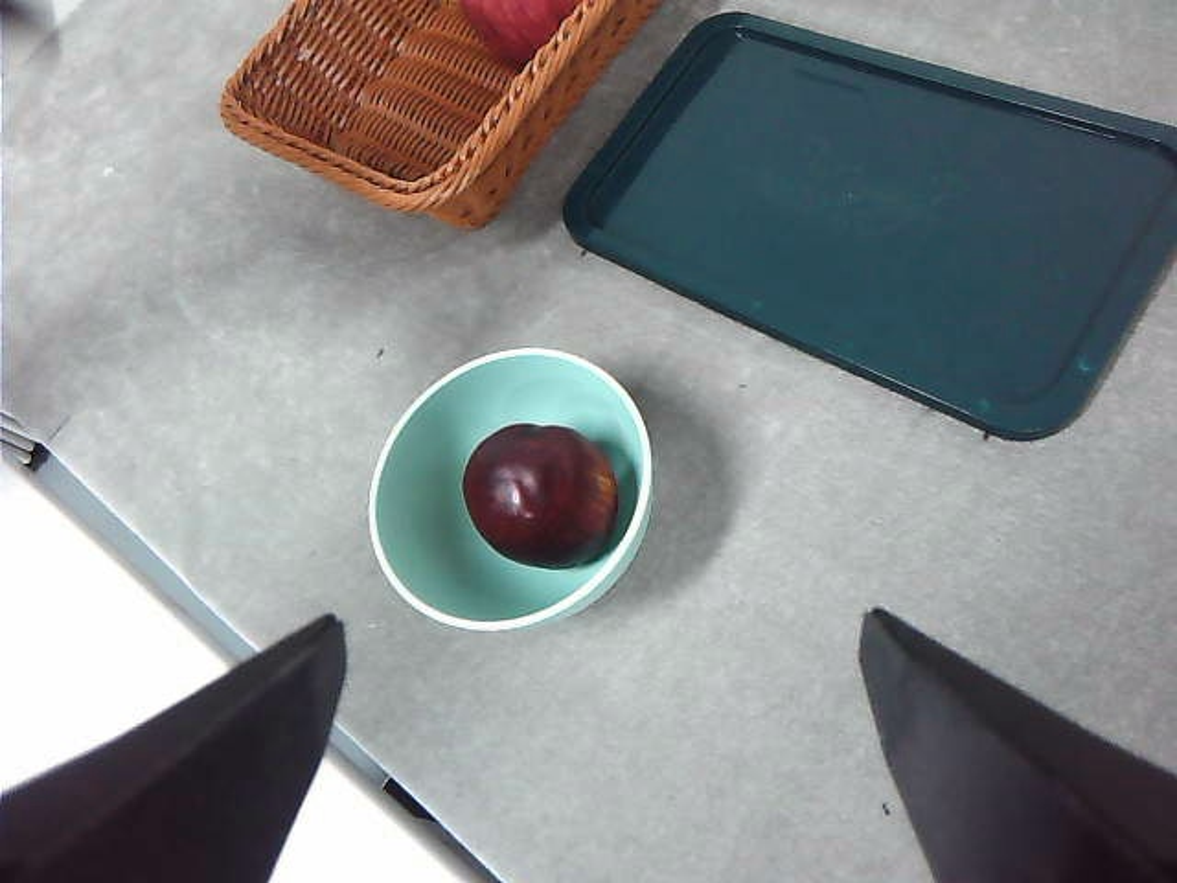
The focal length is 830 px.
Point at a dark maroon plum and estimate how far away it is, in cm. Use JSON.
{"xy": [541, 493], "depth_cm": 32.3}
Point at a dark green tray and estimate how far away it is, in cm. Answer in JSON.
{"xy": [883, 210], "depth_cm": 39.1}
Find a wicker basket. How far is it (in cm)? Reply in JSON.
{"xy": [396, 113], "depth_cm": 50.7}
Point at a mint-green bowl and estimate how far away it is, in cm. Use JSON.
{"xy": [414, 534], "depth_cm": 34.9}
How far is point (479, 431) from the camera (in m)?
0.384
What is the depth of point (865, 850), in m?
0.294
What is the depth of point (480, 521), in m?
0.335
